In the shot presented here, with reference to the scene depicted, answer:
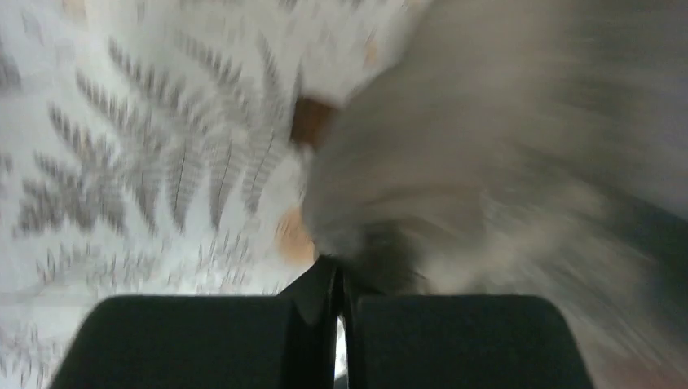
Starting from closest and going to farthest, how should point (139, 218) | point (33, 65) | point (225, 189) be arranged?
1. point (33, 65)
2. point (139, 218)
3. point (225, 189)

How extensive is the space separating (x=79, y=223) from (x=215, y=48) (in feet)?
0.35

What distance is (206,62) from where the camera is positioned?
0.592ft

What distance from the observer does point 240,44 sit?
0.621ft

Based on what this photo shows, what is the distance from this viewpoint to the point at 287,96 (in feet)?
0.69

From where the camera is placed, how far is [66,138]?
151mm

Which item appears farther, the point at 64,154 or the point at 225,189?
the point at 225,189

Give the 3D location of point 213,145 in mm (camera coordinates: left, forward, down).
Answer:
(69, 187, -26)

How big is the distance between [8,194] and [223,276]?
10.0 centimetres

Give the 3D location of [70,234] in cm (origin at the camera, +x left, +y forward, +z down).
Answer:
(12.2, 15.5, 1.8)

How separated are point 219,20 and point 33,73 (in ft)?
0.28

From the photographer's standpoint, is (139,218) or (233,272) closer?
(139,218)

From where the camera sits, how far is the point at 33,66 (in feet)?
0.47

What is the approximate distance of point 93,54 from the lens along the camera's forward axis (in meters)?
0.15

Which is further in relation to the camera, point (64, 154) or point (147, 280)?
point (147, 280)

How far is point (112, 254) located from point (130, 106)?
0.231ft

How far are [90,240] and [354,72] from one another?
17.7cm

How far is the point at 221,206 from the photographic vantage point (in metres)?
0.19

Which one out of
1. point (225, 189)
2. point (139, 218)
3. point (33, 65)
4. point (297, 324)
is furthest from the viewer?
point (225, 189)

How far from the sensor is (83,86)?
5.99 inches

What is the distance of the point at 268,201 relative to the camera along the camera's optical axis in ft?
0.69

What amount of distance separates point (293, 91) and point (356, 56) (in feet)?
0.18

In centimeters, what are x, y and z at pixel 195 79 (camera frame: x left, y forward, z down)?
(7.6, 17.8, -5.8)
